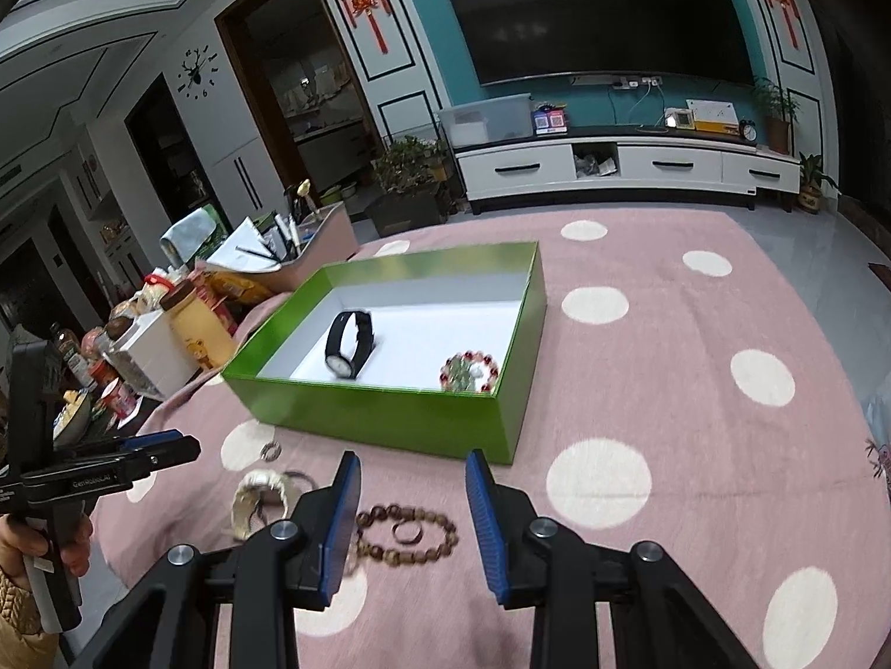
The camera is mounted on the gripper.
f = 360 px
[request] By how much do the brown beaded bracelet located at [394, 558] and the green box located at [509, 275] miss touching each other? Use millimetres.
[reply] Approx. 42 millimeters.
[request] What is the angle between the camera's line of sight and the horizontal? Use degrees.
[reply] Approx. 35°.
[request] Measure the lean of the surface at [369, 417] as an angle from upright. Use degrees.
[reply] Approx. 1°.
